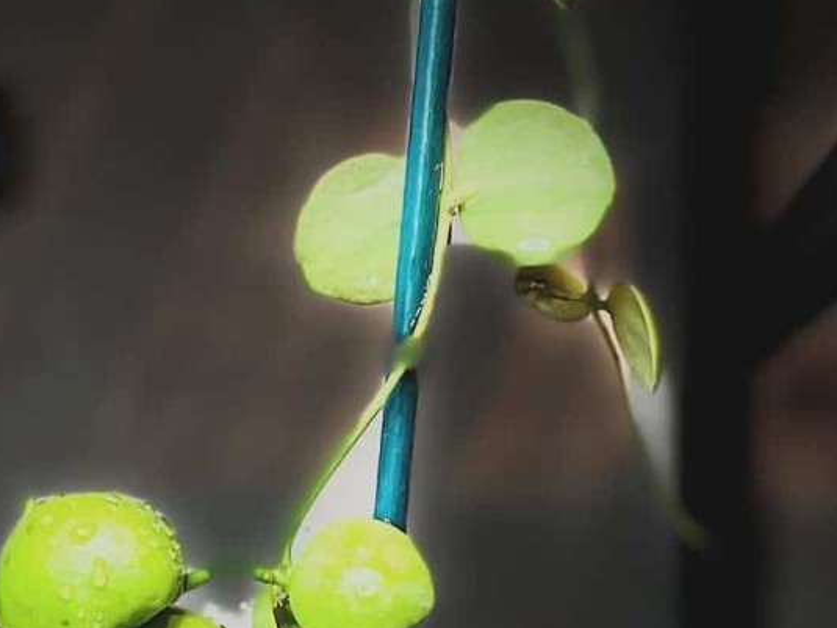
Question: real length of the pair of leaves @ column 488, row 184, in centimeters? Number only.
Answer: 5.9

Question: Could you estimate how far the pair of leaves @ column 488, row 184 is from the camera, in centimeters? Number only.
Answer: 54.8

